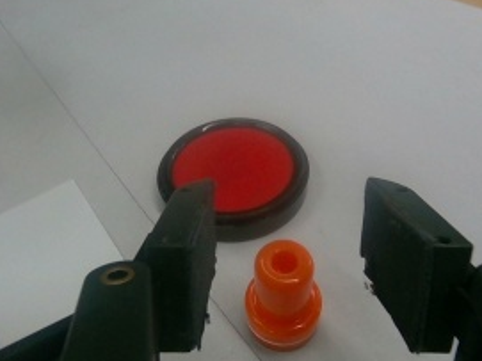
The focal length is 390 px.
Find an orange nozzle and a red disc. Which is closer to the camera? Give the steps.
Orange nozzle: at (283, 296), depth ≈ 11.4 cm
Red disc: at (239, 157), depth ≈ 18.2 cm
Compare the depths: 11.4 < 18.2
Answer: orange nozzle
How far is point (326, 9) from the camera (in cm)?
31.4
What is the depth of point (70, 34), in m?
0.30
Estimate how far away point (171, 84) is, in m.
0.25
